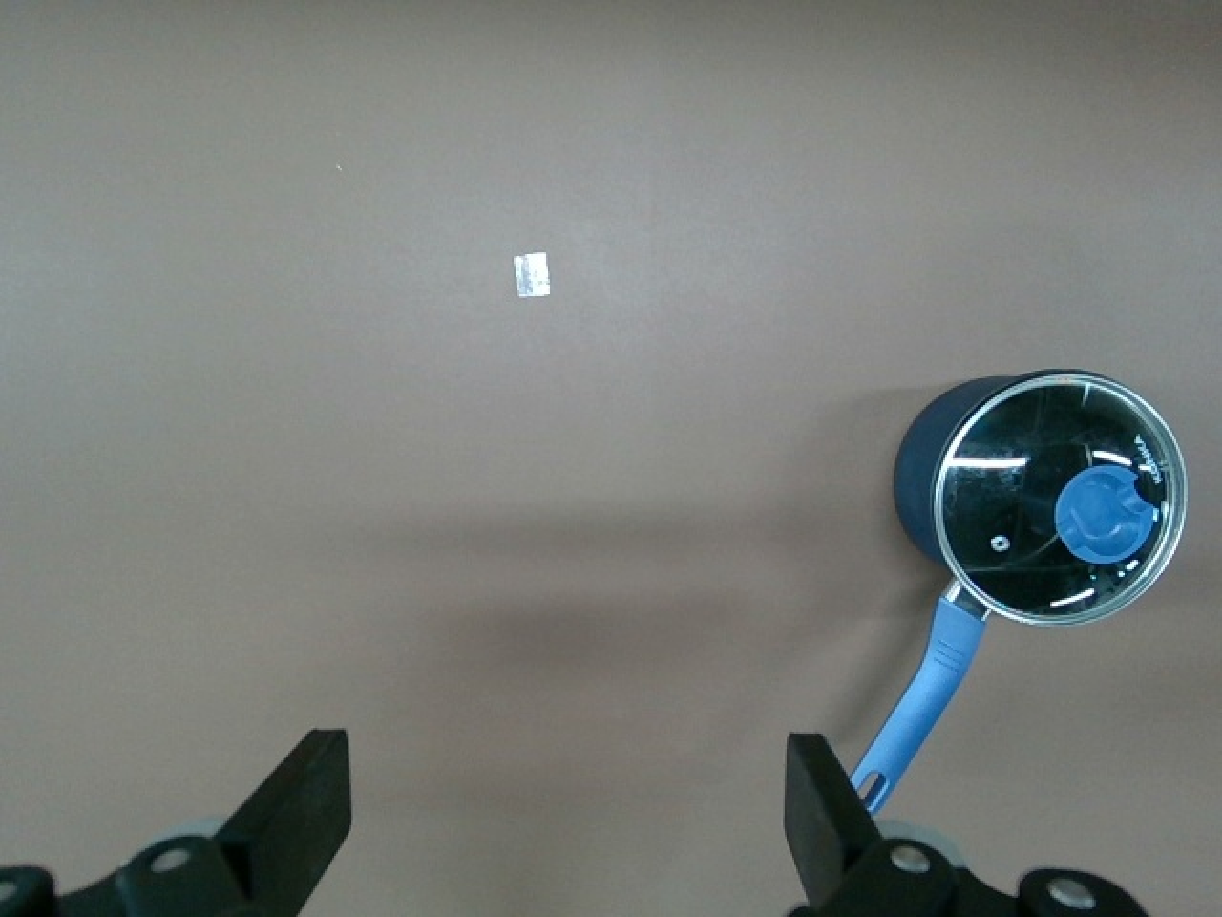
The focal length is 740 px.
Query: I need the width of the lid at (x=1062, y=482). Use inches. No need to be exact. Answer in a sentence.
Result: The width across the lid at (x=1062, y=482) works out to 7 inches.
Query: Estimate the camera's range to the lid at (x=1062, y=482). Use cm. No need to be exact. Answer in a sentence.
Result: The lid at (x=1062, y=482) sits 47 centimetres from the camera.
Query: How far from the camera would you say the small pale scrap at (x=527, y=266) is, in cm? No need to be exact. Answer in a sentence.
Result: In camera coordinates, the small pale scrap at (x=527, y=266) has a depth of 55 centimetres.
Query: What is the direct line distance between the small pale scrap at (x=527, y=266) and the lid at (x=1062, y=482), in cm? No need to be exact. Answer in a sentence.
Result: The distance of the small pale scrap at (x=527, y=266) from the lid at (x=1062, y=482) is about 39 centimetres.
